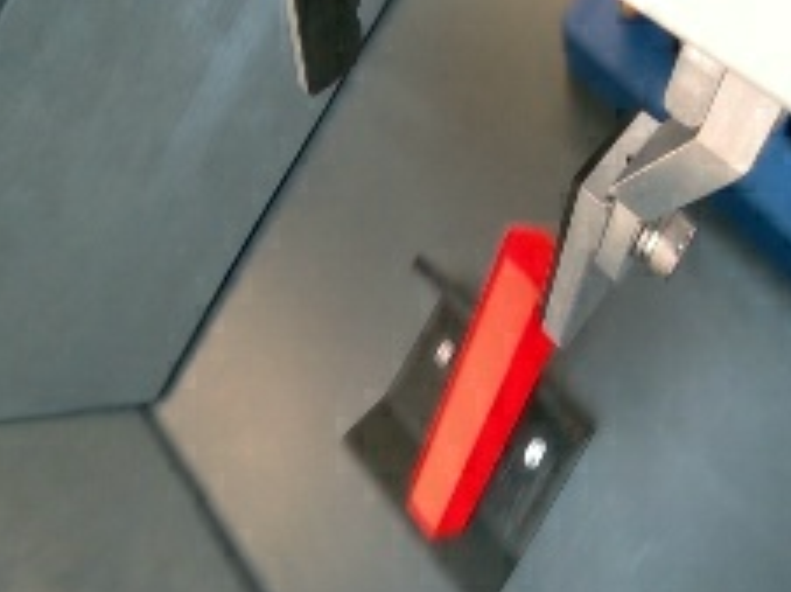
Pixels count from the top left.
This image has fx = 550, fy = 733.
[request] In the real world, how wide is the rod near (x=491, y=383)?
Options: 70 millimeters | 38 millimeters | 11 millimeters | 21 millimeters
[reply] 38 millimeters
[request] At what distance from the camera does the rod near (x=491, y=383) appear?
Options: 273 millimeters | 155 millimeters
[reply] 273 millimeters
